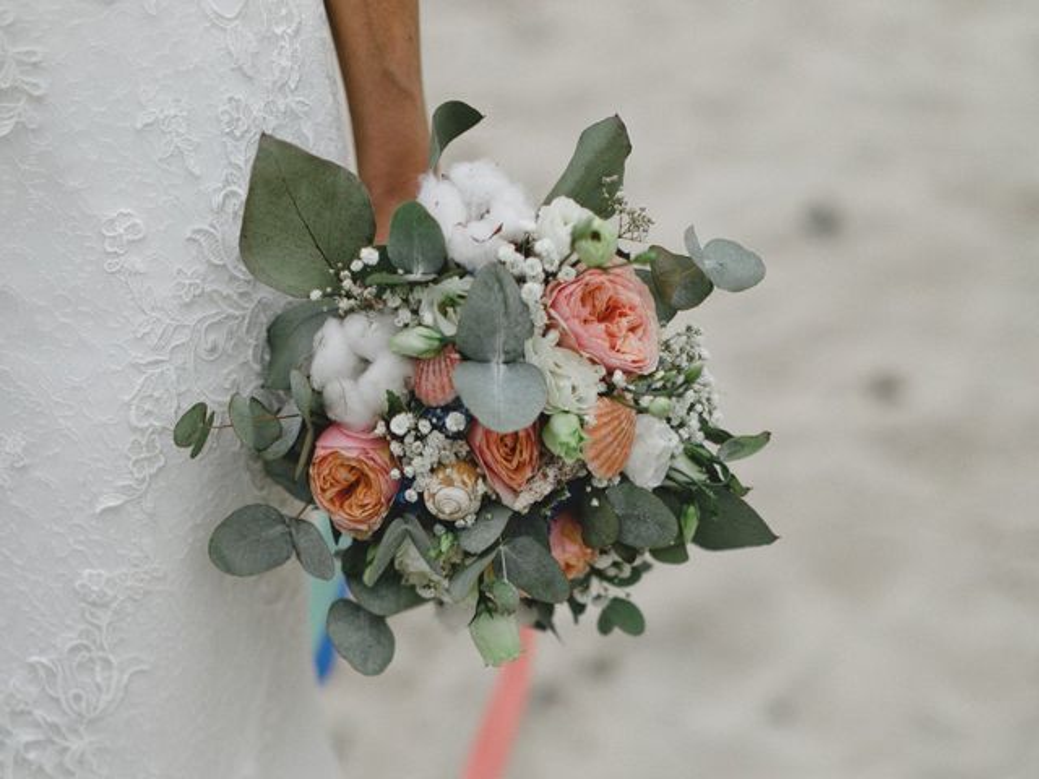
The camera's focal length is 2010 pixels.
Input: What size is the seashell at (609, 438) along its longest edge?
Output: 0.041 metres
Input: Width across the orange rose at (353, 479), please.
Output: 0.061 metres
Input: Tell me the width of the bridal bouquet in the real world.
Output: 0.316 metres
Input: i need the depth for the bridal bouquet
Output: 1.012 metres
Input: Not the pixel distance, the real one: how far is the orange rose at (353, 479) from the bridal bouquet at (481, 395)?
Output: 0.099 metres
